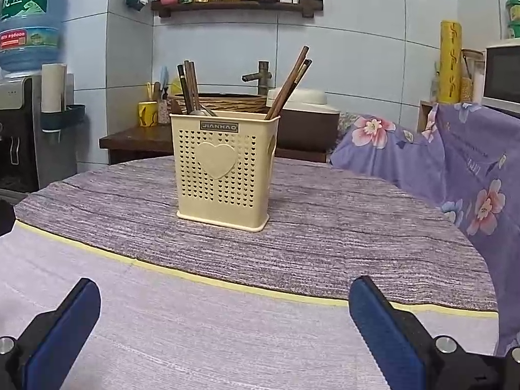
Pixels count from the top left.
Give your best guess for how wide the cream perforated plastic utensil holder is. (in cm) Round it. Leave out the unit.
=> 13
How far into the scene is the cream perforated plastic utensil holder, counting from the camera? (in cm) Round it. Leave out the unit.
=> 40
